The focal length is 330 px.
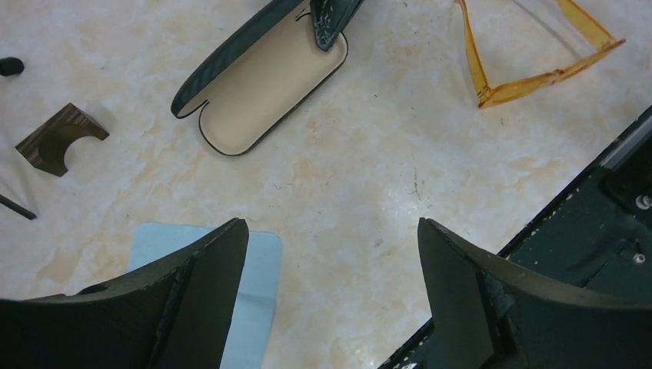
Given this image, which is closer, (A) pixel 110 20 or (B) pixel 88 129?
(B) pixel 88 129

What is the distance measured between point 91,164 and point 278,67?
0.670ft

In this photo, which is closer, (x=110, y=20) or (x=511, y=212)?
(x=511, y=212)

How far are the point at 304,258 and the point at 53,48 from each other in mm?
349

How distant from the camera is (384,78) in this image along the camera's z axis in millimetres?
349

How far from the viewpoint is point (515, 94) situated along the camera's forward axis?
0.336m

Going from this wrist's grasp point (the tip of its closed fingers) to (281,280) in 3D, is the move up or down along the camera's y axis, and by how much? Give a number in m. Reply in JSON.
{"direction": "down", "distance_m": 0.066}

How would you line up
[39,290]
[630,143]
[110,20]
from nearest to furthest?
[39,290] < [630,143] < [110,20]

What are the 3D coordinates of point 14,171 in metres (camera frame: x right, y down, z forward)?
(-0.302, -0.012, 0.314)

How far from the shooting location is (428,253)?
5.19 inches

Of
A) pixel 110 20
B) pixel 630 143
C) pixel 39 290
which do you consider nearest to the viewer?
pixel 39 290

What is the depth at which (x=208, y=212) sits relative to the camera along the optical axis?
1.011 feet

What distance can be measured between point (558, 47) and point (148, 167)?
0.451m

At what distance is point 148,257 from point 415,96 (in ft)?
0.983

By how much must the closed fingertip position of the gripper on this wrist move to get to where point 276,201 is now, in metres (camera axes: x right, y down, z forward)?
(-0.052, -0.003, 0.163)

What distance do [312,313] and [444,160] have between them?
19.0 centimetres

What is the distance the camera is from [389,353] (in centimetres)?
28.0

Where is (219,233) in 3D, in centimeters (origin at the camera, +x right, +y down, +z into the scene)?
(-4.1, 1.8, 12.2)

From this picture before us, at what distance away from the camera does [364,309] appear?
289 mm

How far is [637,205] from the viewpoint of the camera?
1.010 feet

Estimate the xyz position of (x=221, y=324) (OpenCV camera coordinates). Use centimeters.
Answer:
(-3.9, 4.9, 11.6)

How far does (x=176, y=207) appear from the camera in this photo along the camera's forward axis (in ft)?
1.013

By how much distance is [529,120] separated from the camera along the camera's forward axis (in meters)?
0.340

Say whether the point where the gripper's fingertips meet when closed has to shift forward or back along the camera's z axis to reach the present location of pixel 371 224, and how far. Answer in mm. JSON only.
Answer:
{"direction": "forward", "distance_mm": 159}

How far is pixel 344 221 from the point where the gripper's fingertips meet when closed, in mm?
161

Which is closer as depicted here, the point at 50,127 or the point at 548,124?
the point at 50,127
